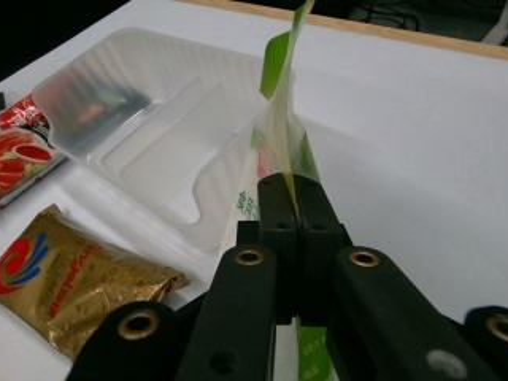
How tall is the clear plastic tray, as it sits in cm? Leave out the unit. 8.8
